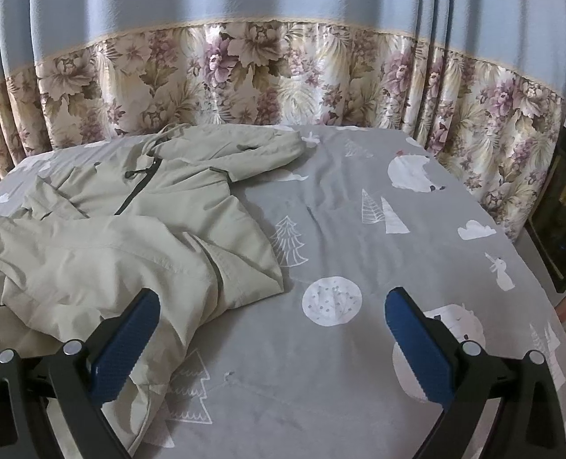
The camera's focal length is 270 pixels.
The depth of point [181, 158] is 14.8 inches.
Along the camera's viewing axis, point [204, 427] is 6.1 inches out.
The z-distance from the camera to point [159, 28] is 17.9 inches.
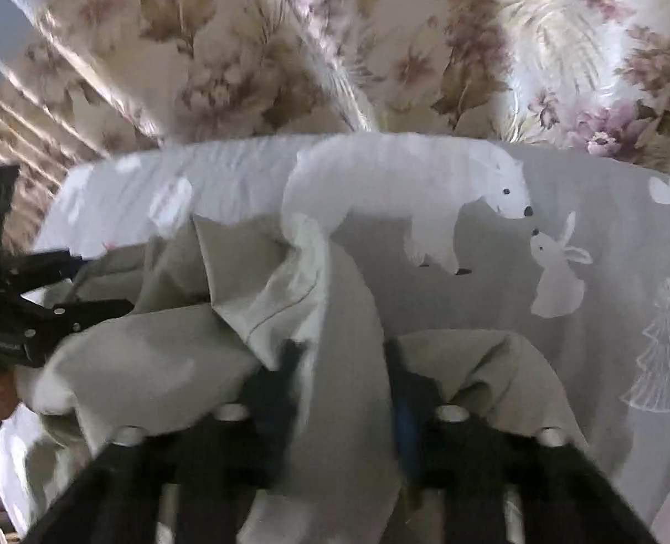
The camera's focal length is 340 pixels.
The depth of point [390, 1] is 8.1 inches.
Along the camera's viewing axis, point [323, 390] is 4.1 inches out.
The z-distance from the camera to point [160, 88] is 12.0 inches.
